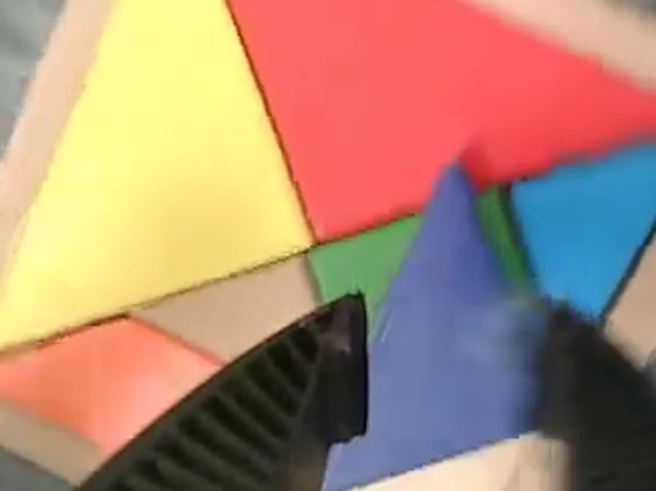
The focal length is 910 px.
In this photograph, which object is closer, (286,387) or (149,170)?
(286,387)

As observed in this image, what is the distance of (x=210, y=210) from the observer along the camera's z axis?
166mm

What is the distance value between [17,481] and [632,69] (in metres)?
0.142

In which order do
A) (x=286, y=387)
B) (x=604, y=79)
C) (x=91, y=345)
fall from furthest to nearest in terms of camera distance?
(x=91, y=345), (x=604, y=79), (x=286, y=387)

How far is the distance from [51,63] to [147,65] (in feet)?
0.060

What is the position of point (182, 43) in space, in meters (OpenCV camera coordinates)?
(-0.026, -0.036, 0.162)

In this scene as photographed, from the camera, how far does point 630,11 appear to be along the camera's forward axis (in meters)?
0.152

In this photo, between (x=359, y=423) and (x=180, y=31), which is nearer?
(x=359, y=423)

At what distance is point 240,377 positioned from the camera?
0.111 metres

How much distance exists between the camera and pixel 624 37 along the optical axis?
0.480 feet

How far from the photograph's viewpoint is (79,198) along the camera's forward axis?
0.171 meters

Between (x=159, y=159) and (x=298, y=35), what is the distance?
34 millimetres

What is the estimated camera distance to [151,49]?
0.163 m

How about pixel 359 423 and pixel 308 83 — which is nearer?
pixel 359 423

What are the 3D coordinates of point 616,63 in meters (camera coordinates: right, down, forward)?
(0.048, -0.030, 0.147)

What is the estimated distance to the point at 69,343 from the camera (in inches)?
6.94

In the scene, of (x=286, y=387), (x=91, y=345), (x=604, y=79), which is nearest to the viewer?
(x=286, y=387)

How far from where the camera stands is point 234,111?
16.2 cm

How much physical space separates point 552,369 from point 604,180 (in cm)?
5.2

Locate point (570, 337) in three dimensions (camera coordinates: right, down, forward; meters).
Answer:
(0.032, 0.012, 0.119)

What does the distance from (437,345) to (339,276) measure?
0.022 m

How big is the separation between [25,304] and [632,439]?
0.389 ft

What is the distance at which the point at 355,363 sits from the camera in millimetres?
116
